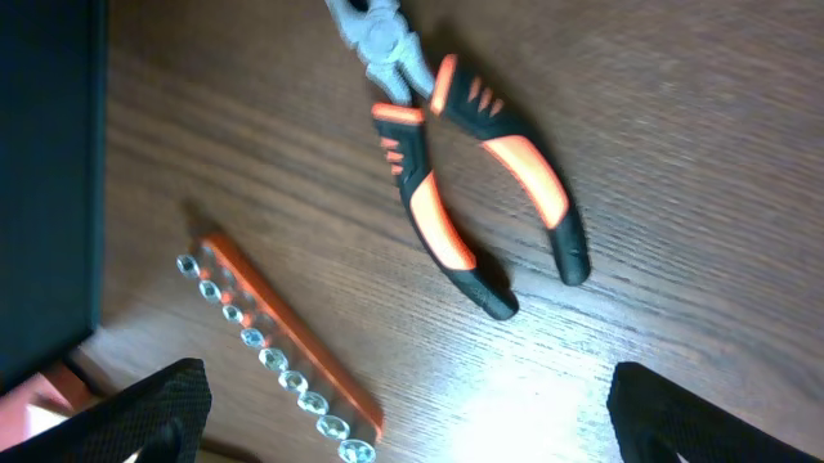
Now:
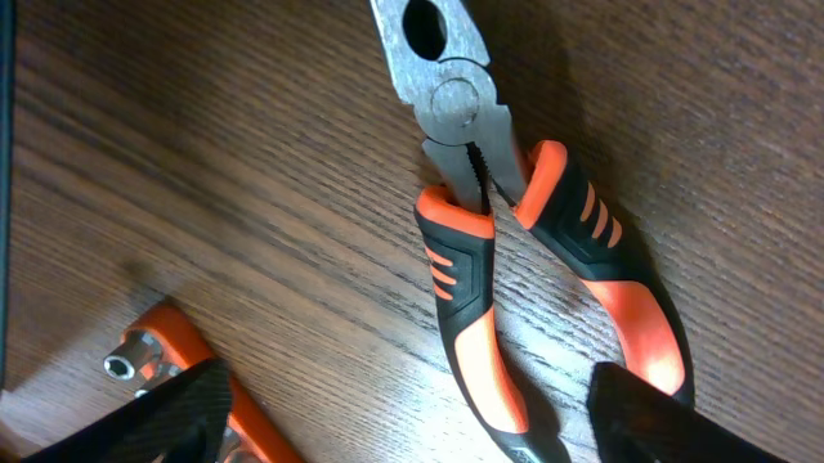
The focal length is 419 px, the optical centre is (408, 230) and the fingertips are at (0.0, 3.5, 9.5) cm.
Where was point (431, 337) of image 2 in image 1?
[403, 221]
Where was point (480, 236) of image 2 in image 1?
[413, 120]
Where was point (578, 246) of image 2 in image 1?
[475, 117]
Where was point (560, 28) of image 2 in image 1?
out of view
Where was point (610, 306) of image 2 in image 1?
[507, 158]
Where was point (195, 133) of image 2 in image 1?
[223, 93]
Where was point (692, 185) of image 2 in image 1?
[553, 75]
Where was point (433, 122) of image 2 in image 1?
[371, 52]
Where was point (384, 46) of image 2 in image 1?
[335, 8]
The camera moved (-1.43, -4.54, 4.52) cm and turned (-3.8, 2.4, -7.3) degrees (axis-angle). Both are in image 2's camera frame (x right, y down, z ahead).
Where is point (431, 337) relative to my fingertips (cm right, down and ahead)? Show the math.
Match in image 1: (403, 221)
Lens distortion: small
Corrected for the turn = (403, 221) rotated by (3.8, -2.4, 7.3) degrees = (388, 191)
Parallax in y = 191 − 337 = -146 px
Pixels from centre = 191 − 230 = -39 px
Depth = (focal length × move down − pixels from centre × move ahead) ÷ parallax = (419 × (-4.54) − (-39) × 4.52) ÷ (-146) = (-1902.26 − (-176.28)) ÷ (-146) = -1725.98 ÷ (-146) = 11.8 cm
Right of the camera = (x − centre x) × depth ÷ focal length = (431 − 408) × 11.8 ÷ 419 = 0.6 cm
Down from the camera = (y − centre y) × depth ÷ focal length = (337 − 230) × 11.8 ÷ 419 = 3.0 cm
From the fingertips = (right, down, depth) − fingertips = (0.6, 3.0, 11.8) − (0.0, 3.5, 9.5) = (0.6, -0.5, 2.3) cm
Would the fingertips close on that exact spot? no
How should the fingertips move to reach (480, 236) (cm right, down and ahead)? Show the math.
Match in image 1: (413, 120)
Lens distortion: small
Corrected for the turn = (413, 120) rotated by (3.8, -2.4, 7.3) degrees = (411, 90)
Parallax in y = 90 − 236 = -146 px
Pixels from centre = 90 − 230 = -140 px
Depth = (focal length × move down − pixels from centre × move ahead) ÷ parallax = (419 × (-4.54) − (-140) × 4.52) ÷ (-146) = (-1902.26 − (-632.8)) ÷ (-146) = -1269.46 ÷ (-146) = 8.7 cm
Right of the camera = (x − centre x) × depth ÷ focal length = (480 − 408) × 8.7 ÷ 419 = 1.5 cm
Down from the camera = (y − centre y) × depth ÷ focal length = (236 − 230) × 8.7 ÷ 419 = 0.1 cm
From the fingertips = (right, down, depth) − fingertips = (1.5, 0.1, 8.7) − (0.0, 3.5, 9.5) = (1.5, -3.4, -0.8) cm
Would the fingertips close on that exact spot? no
